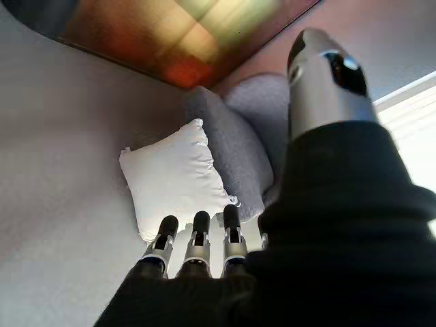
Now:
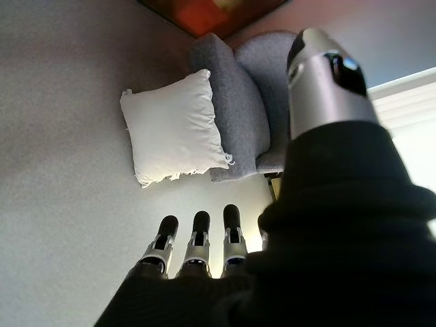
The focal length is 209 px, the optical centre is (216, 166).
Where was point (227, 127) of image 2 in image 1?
[227, 169]
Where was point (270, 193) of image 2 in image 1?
hidden
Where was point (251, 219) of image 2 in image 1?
hidden
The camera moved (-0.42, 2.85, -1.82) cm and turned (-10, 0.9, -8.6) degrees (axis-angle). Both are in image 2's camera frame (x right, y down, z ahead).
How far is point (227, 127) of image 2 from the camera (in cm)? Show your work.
Same point in image 1: (227, 169)
Lens distortion: small
Without the rotation = (227, 169) rotated by (10, -0.9, 8.6) degrees = (226, 134)
Parallax in y = 134 − 127 = 7 px, too small to triangulate
Depth ≈ 76.6 cm
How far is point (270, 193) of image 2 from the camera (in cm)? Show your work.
Same point in image 1: hidden, so can't triangulate
Depth ≈ 184.2 cm
